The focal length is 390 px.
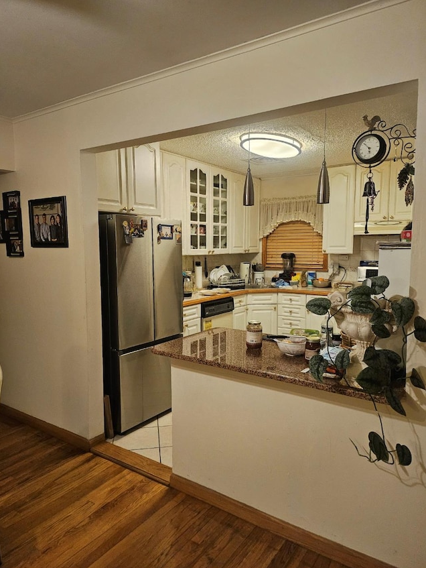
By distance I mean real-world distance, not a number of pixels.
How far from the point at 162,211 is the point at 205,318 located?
1.22 meters

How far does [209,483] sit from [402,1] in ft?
8.03

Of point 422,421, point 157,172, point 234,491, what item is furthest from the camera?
point 157,172

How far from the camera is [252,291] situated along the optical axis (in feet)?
16.4

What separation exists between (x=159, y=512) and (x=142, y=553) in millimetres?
291

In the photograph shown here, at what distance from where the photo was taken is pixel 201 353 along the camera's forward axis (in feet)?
7.11

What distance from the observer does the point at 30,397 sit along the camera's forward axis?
10.5 feet

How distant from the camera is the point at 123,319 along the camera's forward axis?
9.71ft

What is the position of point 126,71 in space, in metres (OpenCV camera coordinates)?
(-0.48, -1.17, 2.13)

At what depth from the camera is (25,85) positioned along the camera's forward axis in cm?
234

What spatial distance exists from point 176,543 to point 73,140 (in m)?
2.50

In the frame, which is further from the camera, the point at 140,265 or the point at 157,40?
the point at 140,265

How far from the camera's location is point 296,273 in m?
5.50

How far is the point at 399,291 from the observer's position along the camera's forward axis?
1.78 metres

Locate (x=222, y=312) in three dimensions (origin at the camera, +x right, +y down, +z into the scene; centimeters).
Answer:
(11, 33, 445)

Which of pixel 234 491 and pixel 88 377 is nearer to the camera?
pixel 234 491

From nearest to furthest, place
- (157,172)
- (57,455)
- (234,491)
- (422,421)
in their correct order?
1. (422,421)
2. (234,491)
3. (57,455)
4. (157,172)

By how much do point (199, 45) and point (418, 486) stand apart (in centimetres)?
220

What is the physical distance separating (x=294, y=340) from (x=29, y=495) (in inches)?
71.7

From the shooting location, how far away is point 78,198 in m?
2.67

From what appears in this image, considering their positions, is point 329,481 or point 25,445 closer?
point 329,481

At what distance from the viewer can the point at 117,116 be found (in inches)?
94.5

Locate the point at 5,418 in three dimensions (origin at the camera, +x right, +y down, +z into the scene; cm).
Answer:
(-178, 115, 332)
